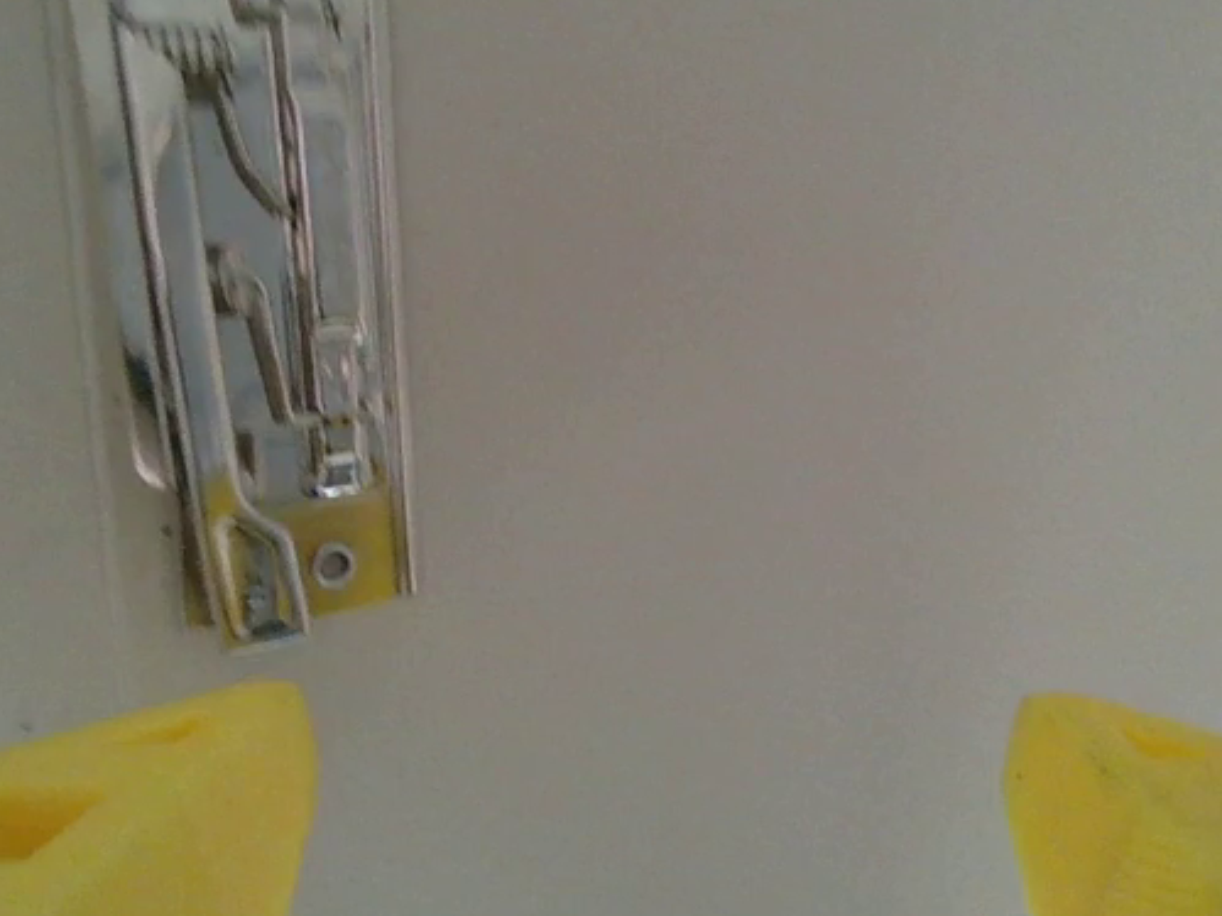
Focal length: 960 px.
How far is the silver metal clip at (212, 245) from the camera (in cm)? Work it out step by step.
True size: about 3.3 cm
Endpoints: (108, 252), (392, 235)
Size in pixels = sqrt((392 - 108)^2 + (252 - 235)^2) = 285 px
Depth = focal length * true size / size in pixels = 960 * 3.3 / 285 = 11.1 cm
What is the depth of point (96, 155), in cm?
10.9
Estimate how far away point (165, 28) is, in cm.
11.2
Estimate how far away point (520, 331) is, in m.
0.136
